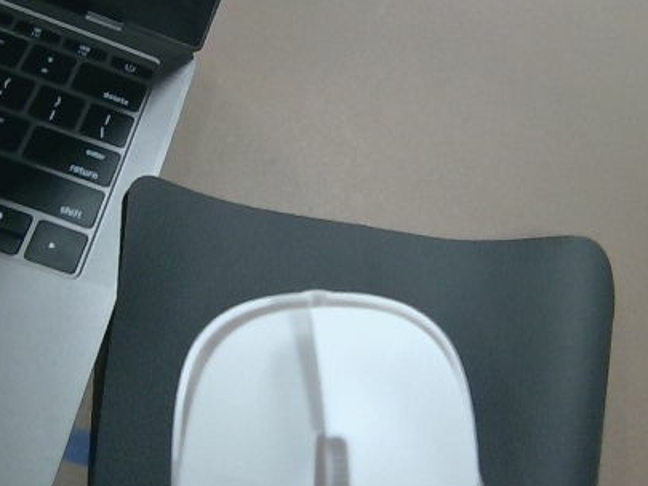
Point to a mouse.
(324, 445)
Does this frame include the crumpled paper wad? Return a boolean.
false
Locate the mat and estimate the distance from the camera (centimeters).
(396, 267), 29.8 cm
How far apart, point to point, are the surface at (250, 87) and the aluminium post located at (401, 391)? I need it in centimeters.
no aluminium post in this image
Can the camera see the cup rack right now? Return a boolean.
false
